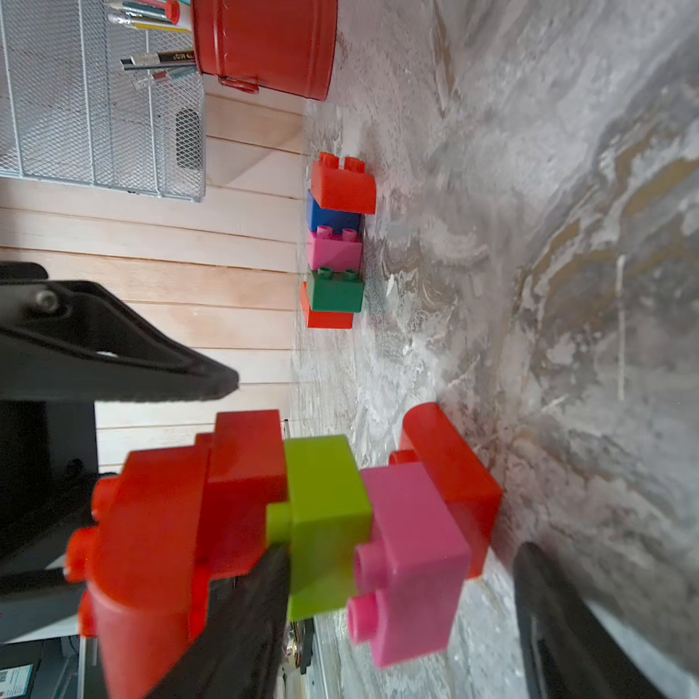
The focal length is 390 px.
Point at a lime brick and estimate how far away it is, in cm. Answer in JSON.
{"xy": [328, 514], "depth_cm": 9.1}
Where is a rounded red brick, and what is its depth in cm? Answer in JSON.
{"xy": [141, 544], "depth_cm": 8.4}
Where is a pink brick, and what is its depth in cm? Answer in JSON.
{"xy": [412, 556], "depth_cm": 8.7}
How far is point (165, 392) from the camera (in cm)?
12.7
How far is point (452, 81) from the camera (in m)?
0.141
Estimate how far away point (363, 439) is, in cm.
24.8
